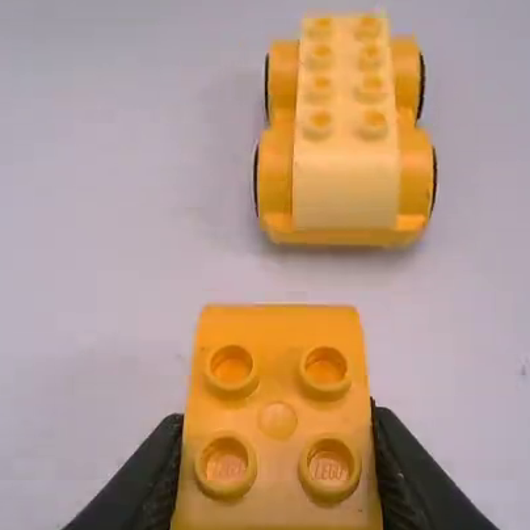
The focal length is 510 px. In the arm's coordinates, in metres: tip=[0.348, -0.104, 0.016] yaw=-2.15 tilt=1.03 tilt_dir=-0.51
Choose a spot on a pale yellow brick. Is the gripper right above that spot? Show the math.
Pale yellow brick: pixel (345, 197)
Spot straight below the gripper: (278, 440)
Offset right in the image ≈ 0.018 m
Offset up in the image ≈ 0.075 m
Image right, in the arm's axes = (cos(yaw), sin(yaw)) = (cos(-2.15), sin(-2.15)) = (-0.547, -0.837)
Image up, in the arm's axes = (-sin(yaw), cos(yaw)) = (0.837, -0.547)
Move = offset right × image right + offset up × image up = 0.018 × (-0.547, -0.837) + 0.075 × (0.837, -0.547) = (0.053, -0.056) m
Goal = tip + move = (0.348, -0.104) + (0.053, -0.056) = (0.401, -0.160) m
Distance to move = √(0.053² + (-0.056)²) = 0.077 m
Lined up (within 0.02 m)? 0.077 ≥ 0.02, so no
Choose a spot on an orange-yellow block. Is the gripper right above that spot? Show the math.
Orange-yellow block: pixel (278, 367)
Spot straight below the gripper: (278, 440)
Offset right in the image ≈ 0.001 m
Offset up in the image ≈ 0.009 m
Image right, in the arm's axes = (cos(yaw), sin(yaw)) = (cos(-2.15), sin(-2.15)) = (-0.547, -0.837)
Image up, in the arm's axes = (-sin(yaw), cos(yaw)) = (0.837, -0.547)
Move = offset right × image right + offset up × image up = 0.001 × (-0.547, -0.837) + 0.009 × (0.837, -0.547) = (0.007, -0.006) m
Goal = tip + move = (0.348, -0.104) + (0.007, -0.006) = (0.355, -0.110) m
Distance to move = √(0.007² + (-0.006)²) = 0.009 m
Lined up (within 0.02 m)? 0.009 < 0.02, so yes
